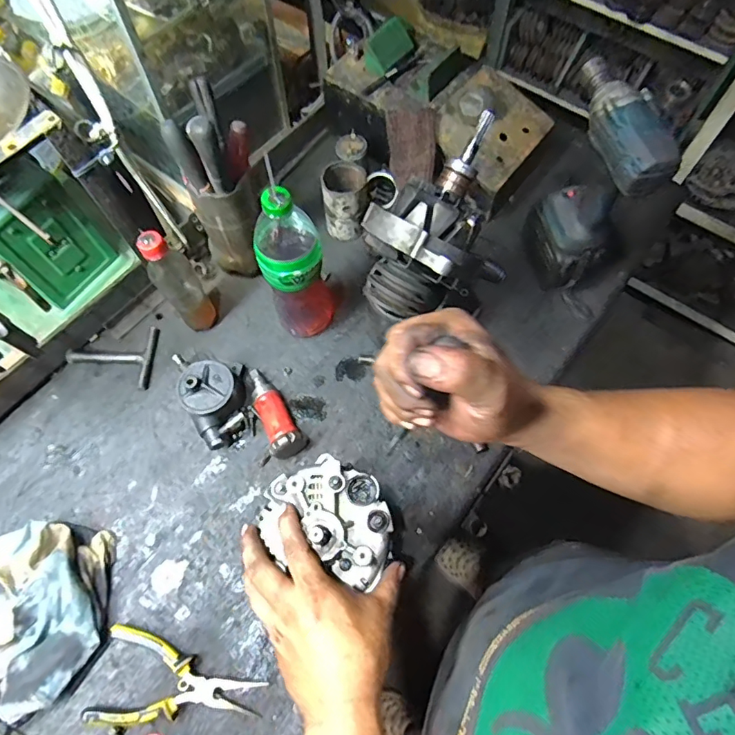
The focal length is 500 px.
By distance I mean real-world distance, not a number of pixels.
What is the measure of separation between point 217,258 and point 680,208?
1229 millimetres

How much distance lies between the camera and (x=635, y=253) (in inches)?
60.47

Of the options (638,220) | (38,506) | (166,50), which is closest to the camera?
(38,506)

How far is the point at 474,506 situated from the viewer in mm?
668

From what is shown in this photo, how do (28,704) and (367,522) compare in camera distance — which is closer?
(367,522)

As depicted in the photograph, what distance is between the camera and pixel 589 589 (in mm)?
368

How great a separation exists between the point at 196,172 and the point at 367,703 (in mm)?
590

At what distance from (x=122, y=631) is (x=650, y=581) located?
57.6 centimetres

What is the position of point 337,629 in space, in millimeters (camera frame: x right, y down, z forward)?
(-24, 213, 406)

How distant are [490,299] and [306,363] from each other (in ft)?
0.983

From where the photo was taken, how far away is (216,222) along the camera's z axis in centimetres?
67.2

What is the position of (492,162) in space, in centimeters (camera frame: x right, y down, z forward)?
(19.5, -31.8, 77.5)

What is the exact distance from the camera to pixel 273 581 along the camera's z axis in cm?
43.2

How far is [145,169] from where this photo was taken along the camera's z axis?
86.5 centimetres

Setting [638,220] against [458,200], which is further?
[638,220]

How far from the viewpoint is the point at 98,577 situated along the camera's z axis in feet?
2.025

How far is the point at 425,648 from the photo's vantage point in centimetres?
132.8

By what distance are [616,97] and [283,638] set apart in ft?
2.068

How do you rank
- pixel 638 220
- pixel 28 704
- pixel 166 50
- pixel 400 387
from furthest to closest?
pixel 638 220, pixel 166 50, pixel 28 704, pixel 400 387

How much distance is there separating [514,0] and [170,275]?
140.2cm

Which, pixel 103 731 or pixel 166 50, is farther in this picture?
pixel 166 50

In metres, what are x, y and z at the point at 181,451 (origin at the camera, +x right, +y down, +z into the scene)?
(-0.259, 0.117, 0.695)

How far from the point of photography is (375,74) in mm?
804
